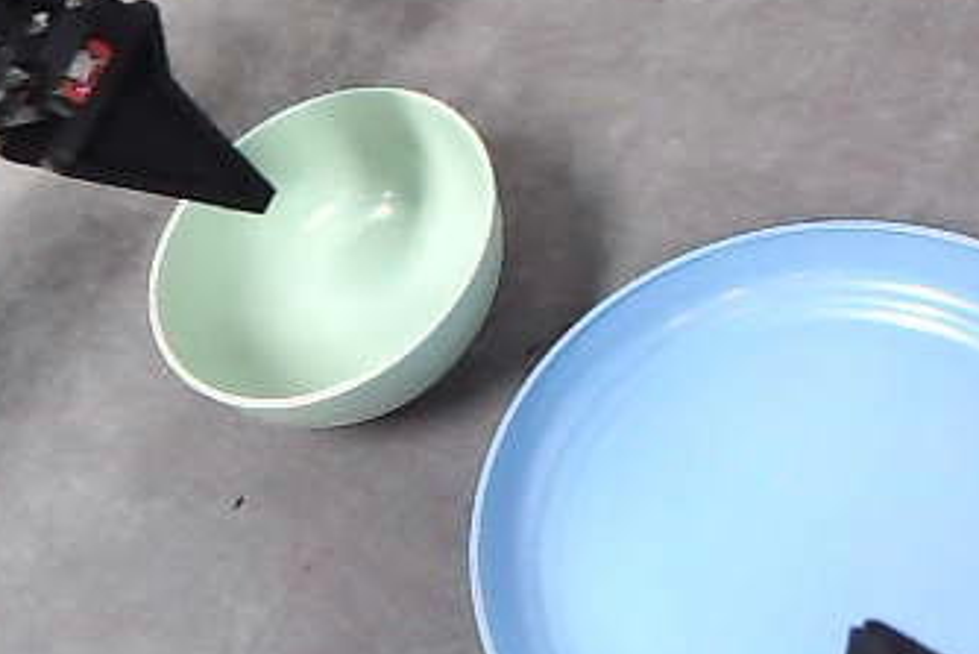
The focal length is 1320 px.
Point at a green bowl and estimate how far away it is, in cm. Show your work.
Position in the image: (312, 312)
Edge pixels: (212, 398), (465, 121)
Span in pixels = √((465 - 212)² + (398 - 121)²) = 375 px
Physical span ≈ 13.4 cm
Depth = focal length × physical span / span in pixels = 1320 × 13.4 / 375 = 47.2 cm
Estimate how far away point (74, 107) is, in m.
0.413
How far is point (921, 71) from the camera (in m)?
0.456
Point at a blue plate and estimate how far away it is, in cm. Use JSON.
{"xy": [819, 429], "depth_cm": 40.2}
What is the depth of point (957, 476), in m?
0.383
